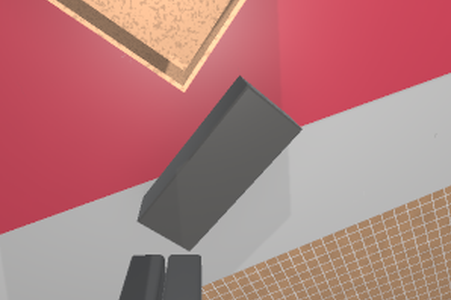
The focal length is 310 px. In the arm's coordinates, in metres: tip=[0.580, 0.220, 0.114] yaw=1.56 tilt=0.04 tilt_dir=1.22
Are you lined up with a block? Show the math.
Block: pixel (217, 165)
Spot straight below the gripper: (181, 119)
Error right in the picture ~ 0.022 m
Error up in the picture ~ -0.020 m
Picture right, in the arm's axes = (cos(yaw), sin(yaw)) = (cos(1.56), sin(1.56)) = (0.011, 1.000)
Picture up, in the arm's axes = (-sin(yaw), cos(yaw)) = (-1.000, 0.011)
Move = error right * picture right + error up * picture up = 0.022 * (0.011, 1.000) + (-0.020) * (-1.000, 0.011) = (0.020, 0.022) m
Goal = tip + move = (0.580, 0.220) + (0.020, 0.022) = (0.600, 0.242) m
Length of the move = sqrt(0.020**2 + 0.022**2) = 0.030 m
Lined up (within 0.02 m)? 0.030 >= 0.02, so no
